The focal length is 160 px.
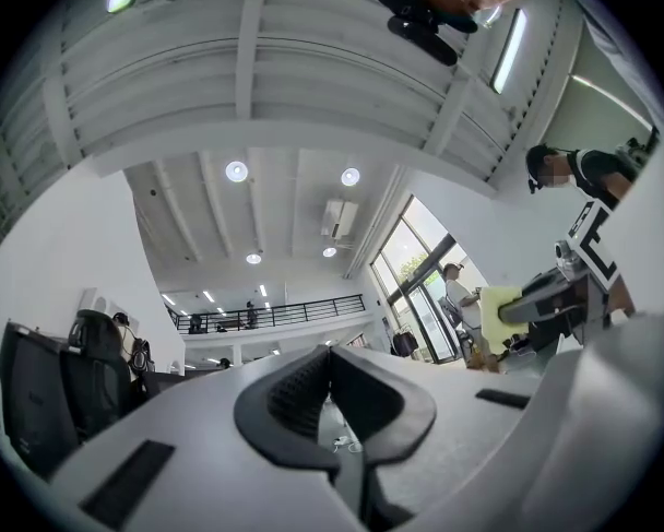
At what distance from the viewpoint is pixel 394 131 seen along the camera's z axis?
1379 mm

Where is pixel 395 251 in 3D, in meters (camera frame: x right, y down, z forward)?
(2.162, -0.482, 5.384)

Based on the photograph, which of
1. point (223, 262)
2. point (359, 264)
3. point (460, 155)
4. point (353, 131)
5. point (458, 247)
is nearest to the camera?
point (353, 131)

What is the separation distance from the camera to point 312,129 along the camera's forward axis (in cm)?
102.6

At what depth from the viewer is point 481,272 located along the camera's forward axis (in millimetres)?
2662

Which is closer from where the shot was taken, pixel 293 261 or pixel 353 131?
pixel 353 131

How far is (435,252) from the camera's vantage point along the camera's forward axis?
3.917 m

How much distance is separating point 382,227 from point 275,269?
4.283 metres

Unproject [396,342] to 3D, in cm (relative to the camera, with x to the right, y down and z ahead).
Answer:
(200.7, 235.1, 463.8)

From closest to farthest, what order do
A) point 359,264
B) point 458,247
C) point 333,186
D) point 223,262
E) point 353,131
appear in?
1. point 353,131
2. point 458,247
3. point 333,186
4. point 223,262
5. point 359,264

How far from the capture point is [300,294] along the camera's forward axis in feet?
20.632

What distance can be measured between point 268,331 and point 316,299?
2161 mm

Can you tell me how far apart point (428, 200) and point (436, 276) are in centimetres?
199.3

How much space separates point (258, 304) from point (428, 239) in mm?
6009

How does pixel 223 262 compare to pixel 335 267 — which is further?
pixel 335 267

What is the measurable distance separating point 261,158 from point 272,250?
323.0 centimetres

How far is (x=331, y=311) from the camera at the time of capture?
6262mm

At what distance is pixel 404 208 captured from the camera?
4776mm

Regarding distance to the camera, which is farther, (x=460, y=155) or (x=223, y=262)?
(x=223, y=262)

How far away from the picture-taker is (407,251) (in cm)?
487.6

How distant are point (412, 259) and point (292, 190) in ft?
13.521

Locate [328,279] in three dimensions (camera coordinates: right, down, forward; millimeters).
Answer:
(-164, 563, 7044)

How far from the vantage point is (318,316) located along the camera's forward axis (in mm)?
6021
